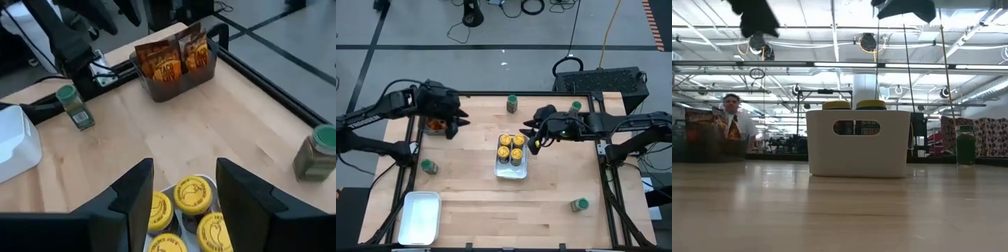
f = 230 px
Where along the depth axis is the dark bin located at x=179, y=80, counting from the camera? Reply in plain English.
Approximately 54.0 centimetres.
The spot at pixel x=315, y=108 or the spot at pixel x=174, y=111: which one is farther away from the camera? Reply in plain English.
That's the spot at pixel x=315, y=108.
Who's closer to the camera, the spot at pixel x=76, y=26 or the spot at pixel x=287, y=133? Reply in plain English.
The spot at pixel x=287, y=133 is nearer the lens.
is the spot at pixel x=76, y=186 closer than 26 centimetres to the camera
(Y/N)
N
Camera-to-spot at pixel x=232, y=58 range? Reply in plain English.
About 60.6 centimetres.
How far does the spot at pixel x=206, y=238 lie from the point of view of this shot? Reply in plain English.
Around 25.7 centimetres.
